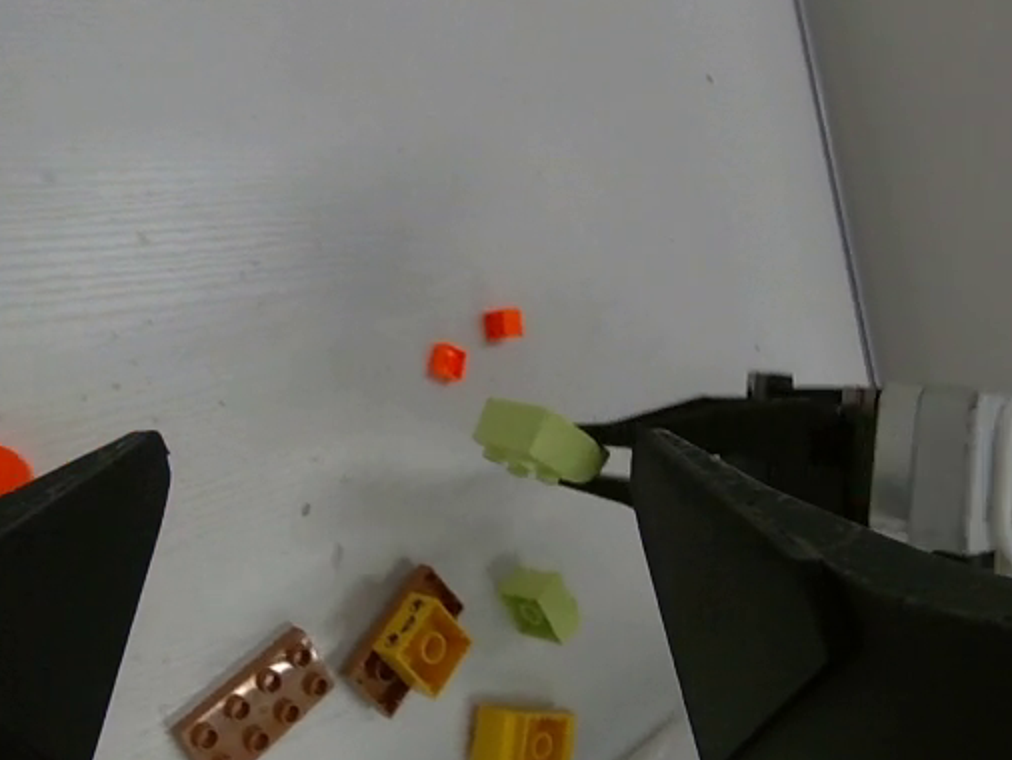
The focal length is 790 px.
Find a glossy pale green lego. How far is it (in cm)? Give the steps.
Location: (527, 439)
Endpoints: (480, 419), (597, 471)
Size in pixels = √((597 − 480)² + (471 − 419)²) = 128 px
Real size ≈ 5.2 cm
Distance = focal length × real size / size in pixels = 790 × 5.2 / 128 = 32.1 cm
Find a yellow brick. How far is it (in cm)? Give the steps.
Location: (425, 645)
Endpoints: (390, 618), (456, 667)
Size in pixels = √((456 − 390)² + (667 − 618)²) = 82 px
Real size ≈ 3.8 cm
Distance = focal length × real size / size in pixels = 790 × 3.8 / 82 = 36.6 cm
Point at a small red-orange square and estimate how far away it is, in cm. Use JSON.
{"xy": [447, 365], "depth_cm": 39.9}
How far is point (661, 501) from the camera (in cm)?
13.1
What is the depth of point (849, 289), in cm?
69.2
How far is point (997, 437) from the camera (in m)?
0.194
